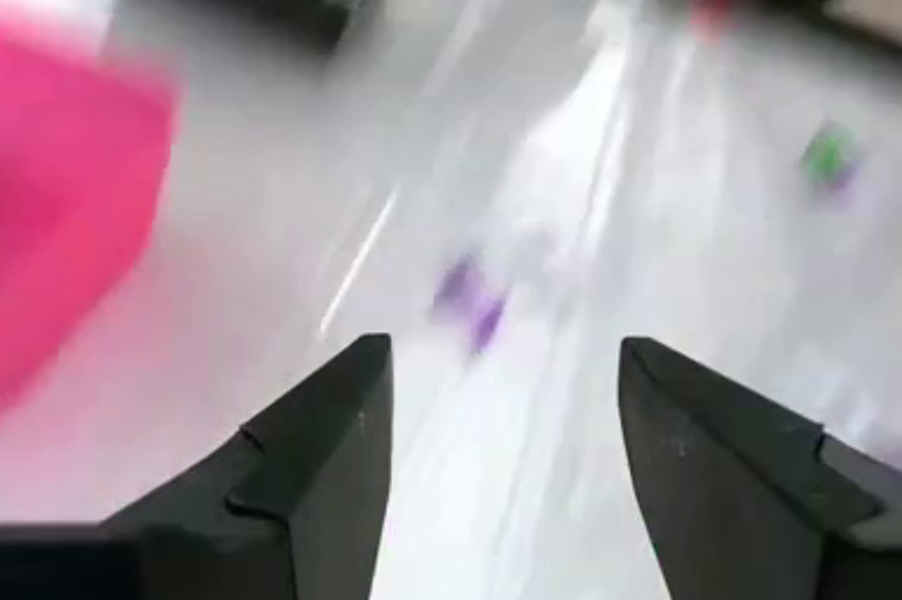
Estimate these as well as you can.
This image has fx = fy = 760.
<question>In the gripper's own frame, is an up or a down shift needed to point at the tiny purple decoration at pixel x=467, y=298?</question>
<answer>Move the gripper down.</answer>
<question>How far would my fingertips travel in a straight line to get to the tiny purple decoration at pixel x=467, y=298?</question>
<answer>Distance is 217 mm.</answer>
